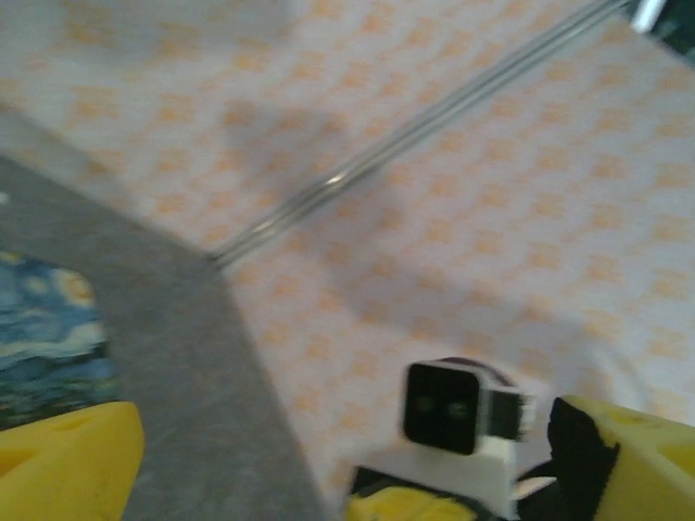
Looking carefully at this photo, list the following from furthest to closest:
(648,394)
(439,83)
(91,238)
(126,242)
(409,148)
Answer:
(409,148) > (439,83) > (648,394) > (126,242) > (91,238)

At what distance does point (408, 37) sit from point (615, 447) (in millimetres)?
715

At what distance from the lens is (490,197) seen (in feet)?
2.611

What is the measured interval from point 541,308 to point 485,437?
0.572 meters

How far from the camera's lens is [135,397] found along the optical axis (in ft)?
1.408

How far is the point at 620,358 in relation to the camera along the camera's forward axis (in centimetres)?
66.4

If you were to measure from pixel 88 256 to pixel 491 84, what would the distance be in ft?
2.502

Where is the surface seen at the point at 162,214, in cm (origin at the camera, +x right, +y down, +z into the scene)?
(-30.4, -8.0, 72.0)

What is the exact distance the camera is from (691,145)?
0.720 m

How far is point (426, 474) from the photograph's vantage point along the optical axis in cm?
22.0

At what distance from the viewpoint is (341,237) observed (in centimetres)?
85.6

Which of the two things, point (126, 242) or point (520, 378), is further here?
point (520, 378)

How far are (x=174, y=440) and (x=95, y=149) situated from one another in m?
0.384

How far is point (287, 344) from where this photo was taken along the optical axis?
82.5 cm

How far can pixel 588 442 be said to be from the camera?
7.8 cm

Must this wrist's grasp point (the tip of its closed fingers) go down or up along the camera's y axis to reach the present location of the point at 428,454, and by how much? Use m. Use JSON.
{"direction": "down", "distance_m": 0.066}

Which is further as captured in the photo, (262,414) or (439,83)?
(439,83)

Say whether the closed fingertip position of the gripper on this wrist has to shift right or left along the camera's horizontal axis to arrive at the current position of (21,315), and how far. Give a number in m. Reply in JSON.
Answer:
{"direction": "left", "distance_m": 0.205}

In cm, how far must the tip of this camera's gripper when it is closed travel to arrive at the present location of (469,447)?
14.0

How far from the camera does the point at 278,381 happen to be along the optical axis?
0.807 metres

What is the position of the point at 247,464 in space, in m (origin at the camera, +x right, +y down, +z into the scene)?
(-0.122, 0.260, 0.545)

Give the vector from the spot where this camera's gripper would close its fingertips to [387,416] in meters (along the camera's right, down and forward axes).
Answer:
(0.076, 0.233, 0.643)

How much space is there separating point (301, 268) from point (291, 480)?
38.9cm

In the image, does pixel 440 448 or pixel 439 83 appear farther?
pixel 439 83

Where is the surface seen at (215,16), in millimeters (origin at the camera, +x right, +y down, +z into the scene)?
(-149, -288, 498)

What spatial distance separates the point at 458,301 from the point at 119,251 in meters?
0.546

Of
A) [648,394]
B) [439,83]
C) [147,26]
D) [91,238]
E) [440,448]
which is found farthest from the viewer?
[439,83]
